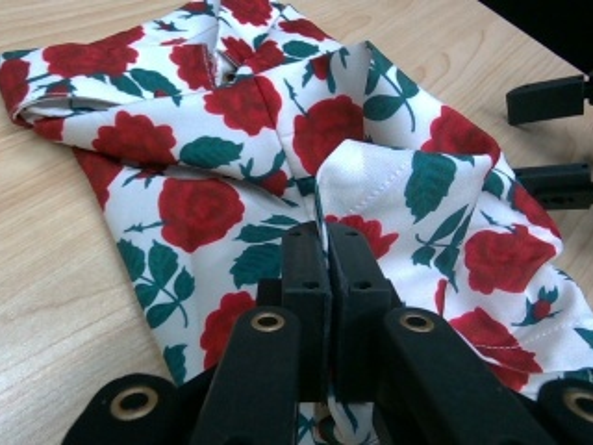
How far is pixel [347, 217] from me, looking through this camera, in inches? 4.6
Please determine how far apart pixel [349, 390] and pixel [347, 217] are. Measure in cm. 5.2
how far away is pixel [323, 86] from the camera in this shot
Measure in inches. 6.2
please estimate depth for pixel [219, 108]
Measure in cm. 15.3
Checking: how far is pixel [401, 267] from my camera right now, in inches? 4.9
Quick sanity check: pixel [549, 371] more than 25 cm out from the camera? nope
